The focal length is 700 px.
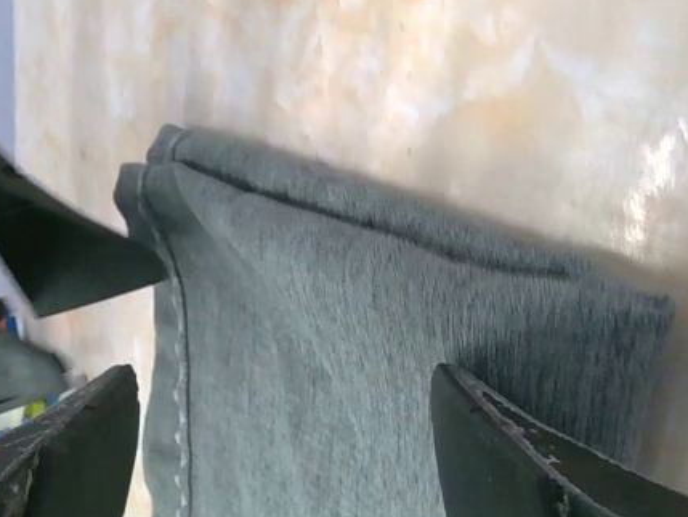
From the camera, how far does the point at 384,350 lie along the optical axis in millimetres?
183

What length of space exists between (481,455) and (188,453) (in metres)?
0.243

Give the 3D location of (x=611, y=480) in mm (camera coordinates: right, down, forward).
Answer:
(33, 28, 87)

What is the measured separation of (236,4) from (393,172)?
113 millimetres

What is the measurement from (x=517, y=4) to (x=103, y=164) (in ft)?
1.057

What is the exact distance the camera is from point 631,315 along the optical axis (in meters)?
0.128

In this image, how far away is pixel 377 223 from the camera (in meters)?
0.194

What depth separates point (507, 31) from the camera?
0.513ft

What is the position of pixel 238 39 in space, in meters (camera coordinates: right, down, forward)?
(-0.040, -0.082, 0.261)

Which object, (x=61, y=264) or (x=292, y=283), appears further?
(x=61, y=264)

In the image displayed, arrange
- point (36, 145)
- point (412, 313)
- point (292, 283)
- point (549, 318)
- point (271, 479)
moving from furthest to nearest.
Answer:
point (36, 145)
point (271, 479)
point (292, 283)
point (412, 313)
point (549, 318)

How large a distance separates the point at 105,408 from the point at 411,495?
0.333 ft

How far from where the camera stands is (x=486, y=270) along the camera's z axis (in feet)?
0.514

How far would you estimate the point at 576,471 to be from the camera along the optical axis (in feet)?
0.294

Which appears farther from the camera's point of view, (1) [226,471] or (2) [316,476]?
(1) [226,471]

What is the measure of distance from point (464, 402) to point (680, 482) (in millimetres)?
46

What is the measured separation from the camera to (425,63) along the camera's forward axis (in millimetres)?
179

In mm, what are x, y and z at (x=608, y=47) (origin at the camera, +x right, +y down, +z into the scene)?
(50, -40, 137)

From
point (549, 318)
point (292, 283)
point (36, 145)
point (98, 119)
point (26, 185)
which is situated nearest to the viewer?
point (549, 318)

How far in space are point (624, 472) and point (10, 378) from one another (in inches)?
7.36

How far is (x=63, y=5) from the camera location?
47.0 cm

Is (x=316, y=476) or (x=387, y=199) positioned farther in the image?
(x=316, y=476)

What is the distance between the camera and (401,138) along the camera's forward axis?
0.189 meters
